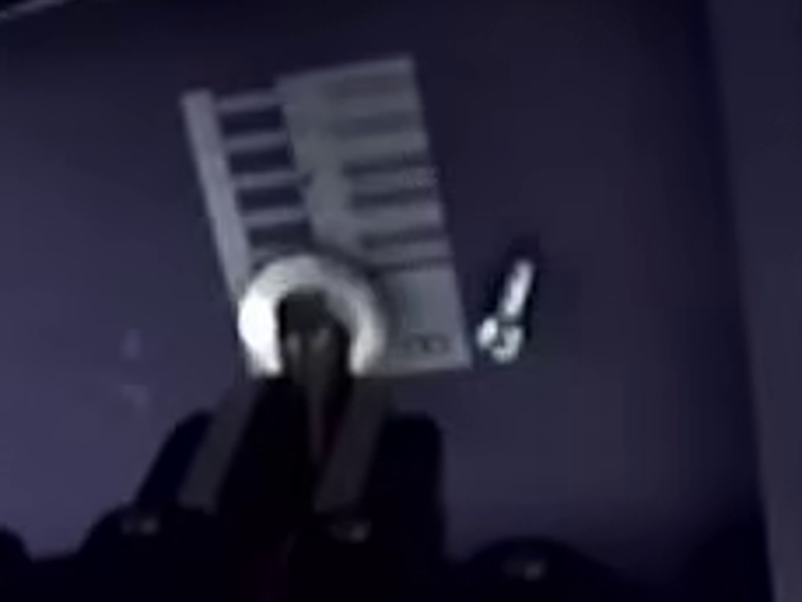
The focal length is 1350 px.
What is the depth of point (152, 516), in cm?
13.5
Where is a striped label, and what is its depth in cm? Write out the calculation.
Location: (309, 141)
Endpoints: (218, 250), (438, 207)
Apparent size = sqrt((438 - 218)^2 + (250 - 207)^2) = 224 px
True size ≈ 3.5 cm
Distance from the camera = focal length * true size / apparent size = 1350 * 3.5 / 224 = 21.1 cm
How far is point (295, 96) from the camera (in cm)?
19.2
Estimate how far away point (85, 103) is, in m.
0.19
